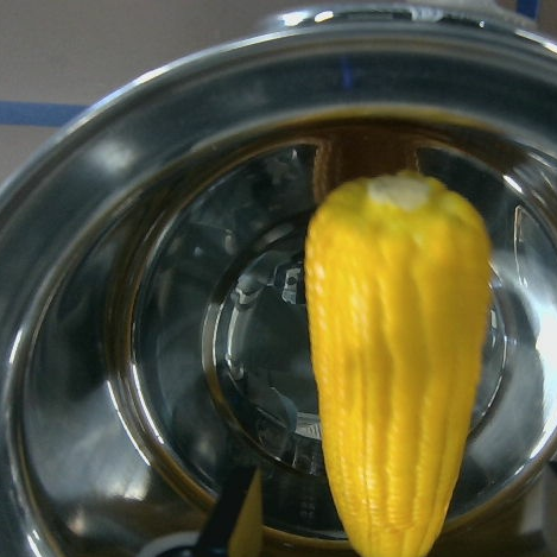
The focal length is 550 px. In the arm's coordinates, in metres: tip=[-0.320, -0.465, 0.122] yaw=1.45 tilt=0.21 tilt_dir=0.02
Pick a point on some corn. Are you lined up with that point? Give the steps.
Corn: pixel (398, 246)
Where the gripper would land: (394, 457)
Offset right in the picture ~ 0.000 m
Offset up in the picture ~ 0.069 m
Picture right, in the arm's axes = (cos(yaw), sin(yaw)) = (cos(1.45), sin(1.45)) = (0.121, 0.993)
Picture up, in the arm's axes = (-sin(yaw), cos(yaw)) = (-0.993, 0.121)
Move = offset right * picture right + offset up * picture up = 0.000 * (0.121, 0.993) + 0.069 * (-0.993, 0.121) = (-0.069, 0.008) m
Target = tip + move = (-0.320, -0.465) + (-0.069, 0.008) = (-0.389, -0.457) m
Distance to move = sqrt((-0.069)**2 + 0.008**2) = 0.069 m
Lined up (within 0.02 m)? 0.069 >= 0.02, so no
